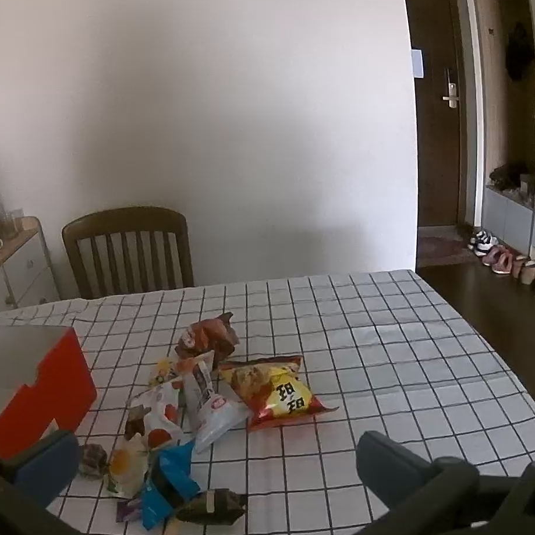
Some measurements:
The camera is 33.1 centimeters above the table.
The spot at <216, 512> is 4.0 centimeters above the table.
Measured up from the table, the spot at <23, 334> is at 9.0 centimeters.
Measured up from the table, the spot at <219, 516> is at 3.8 centimeters.
